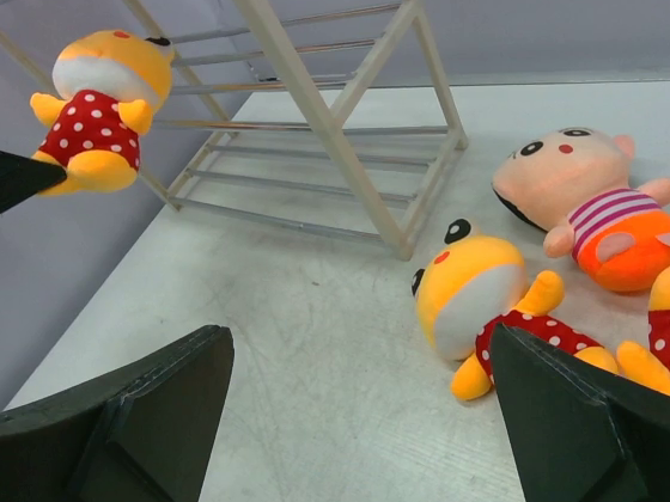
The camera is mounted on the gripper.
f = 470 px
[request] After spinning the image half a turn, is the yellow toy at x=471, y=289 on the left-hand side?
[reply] Yes.
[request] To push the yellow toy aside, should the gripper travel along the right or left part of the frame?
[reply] Right.
